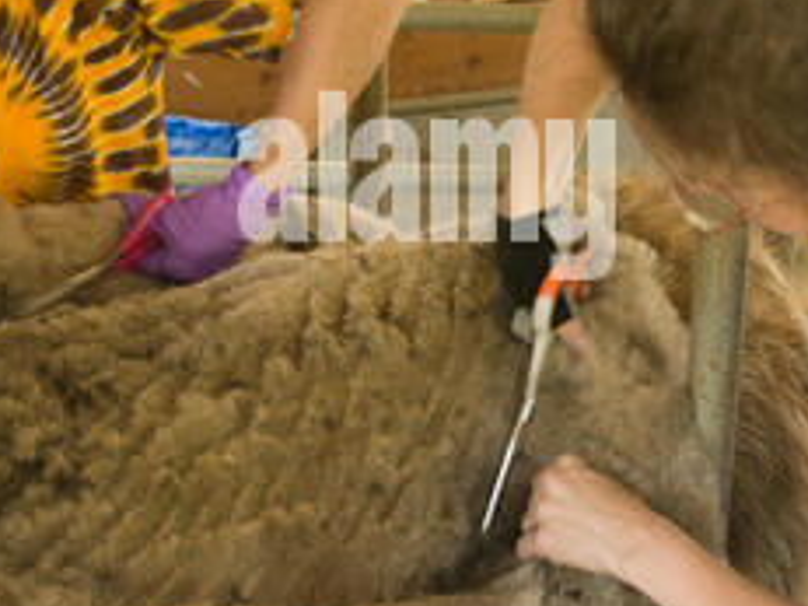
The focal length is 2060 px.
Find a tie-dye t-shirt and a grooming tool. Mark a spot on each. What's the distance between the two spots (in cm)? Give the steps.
Tie-dye t-shirt: at (1, 57), depth: about 186.8 cm
Grooming tool: at (533, 380), depth: about 150.7 cm
Offset across the image: about 53.4 cm
Depth offset = 186.8 - 150.7 = 36.1 cm
Total distance = sqrt(offset across the image^2 + depth offset^2) = sqrt(53.4^2 + 36.1^2) = 64.5 cm
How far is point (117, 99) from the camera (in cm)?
194.9
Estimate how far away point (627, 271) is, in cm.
162.4
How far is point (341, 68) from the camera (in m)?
1.972
